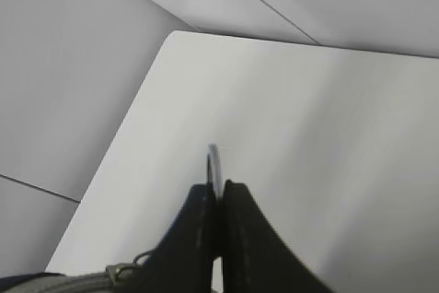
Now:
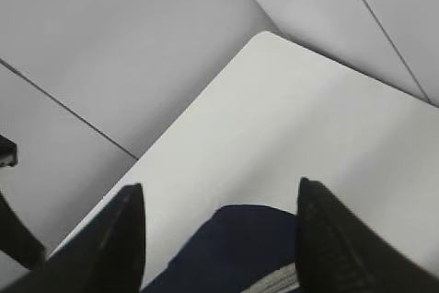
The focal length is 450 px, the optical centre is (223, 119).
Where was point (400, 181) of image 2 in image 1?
[306, 140]
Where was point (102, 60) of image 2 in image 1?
[9, 107]
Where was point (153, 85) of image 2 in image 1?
[75, 119]
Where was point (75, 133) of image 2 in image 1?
[4, 192]
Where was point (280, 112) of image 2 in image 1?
[194, 108]
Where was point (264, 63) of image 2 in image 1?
[177, 62]
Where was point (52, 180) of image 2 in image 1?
out of view
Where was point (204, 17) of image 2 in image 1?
[107, 33]
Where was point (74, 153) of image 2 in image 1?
[10, 214]
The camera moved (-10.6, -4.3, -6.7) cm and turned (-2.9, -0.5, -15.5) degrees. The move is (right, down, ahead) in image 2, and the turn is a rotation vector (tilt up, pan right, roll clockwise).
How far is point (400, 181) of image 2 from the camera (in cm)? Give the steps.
In image 1: (306, 140)
Lens distortion: small
Corrected for the turn = (306, 140) rotated by (2.9, 0.5, 15.5) degrees = (304, 139)
Disparity in x = 304 − 400 = -96 px
Pixels from centre = 304 − 223 = 81 px
Depth = (focal length × move right − pixels from centre × move ahead) / disparity = (450 × (-10.6) − 81 × (-6.7)) / (-96) = (-4770 − (-542.7)) / (-96) = -4227.3 / (-96) = 44.0 cm
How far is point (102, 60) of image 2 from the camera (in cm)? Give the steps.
In image 1: (9, 107)
Lens distortion: small
Corrected for the turn = (9, 107) rotated by (2.9, 0.5, 15.5) degrees = (27, 28)
Disparity in x = 27 − 102 = -75 px
Pixels from centre = 27 − 223 = -196 px
Depth = (focal length × move right − pixels from centre × move ahead) / disparity = (450 × (-10.6) − (-196) × (-6.7)) / (-75) = (-4770 − 1313.2) / (-75) = -6083.2 / (-75) = 81.1 cm
